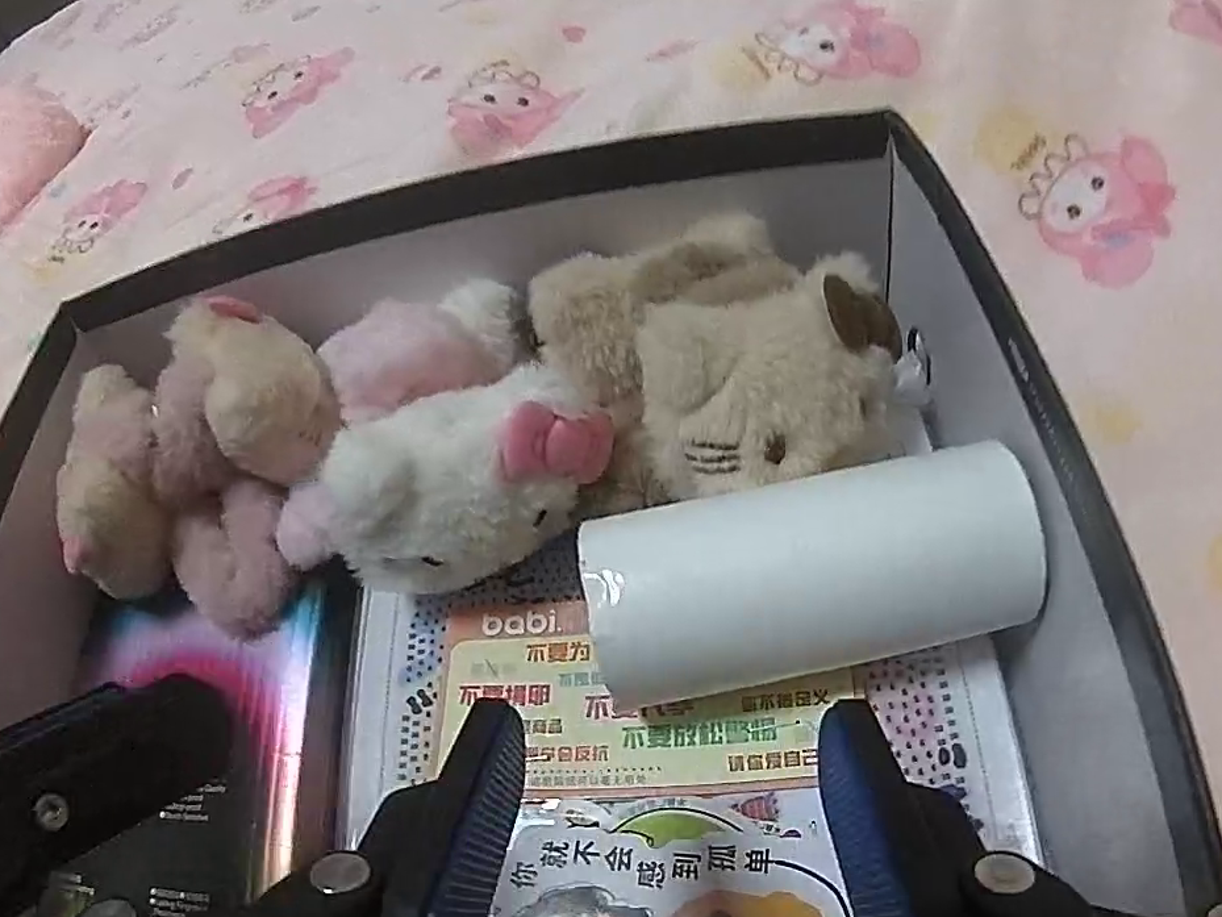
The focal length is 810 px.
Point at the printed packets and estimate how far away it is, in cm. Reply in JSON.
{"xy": [682, 872], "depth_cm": 17.0}
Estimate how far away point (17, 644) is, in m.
0.19
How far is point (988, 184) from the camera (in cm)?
29.8
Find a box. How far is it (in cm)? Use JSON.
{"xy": [1063, 451], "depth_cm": 14.6}
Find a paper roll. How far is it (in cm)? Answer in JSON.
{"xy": [813, 570], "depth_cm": 16.6}
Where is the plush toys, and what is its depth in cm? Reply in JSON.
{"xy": [471, 451], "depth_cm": 18.5}
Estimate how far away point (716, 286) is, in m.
0.20
